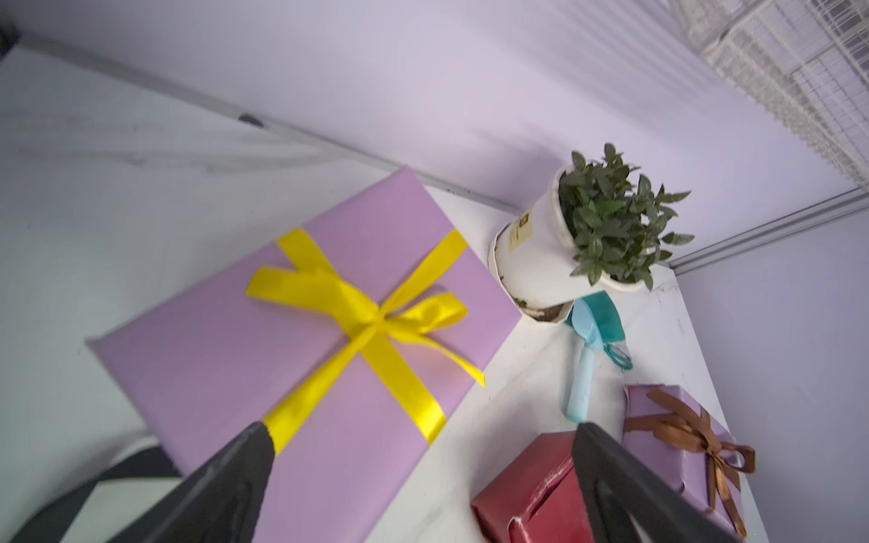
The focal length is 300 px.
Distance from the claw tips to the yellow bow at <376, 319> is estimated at 11.6 cm.
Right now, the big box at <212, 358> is 13.4 cm from the gripper tips.
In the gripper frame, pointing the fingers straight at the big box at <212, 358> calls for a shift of 11.5 cm left and 2.6 cm down.
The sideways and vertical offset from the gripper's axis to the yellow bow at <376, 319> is 3.5 cm left and 3.3 cm down.
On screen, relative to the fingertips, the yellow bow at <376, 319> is higher.
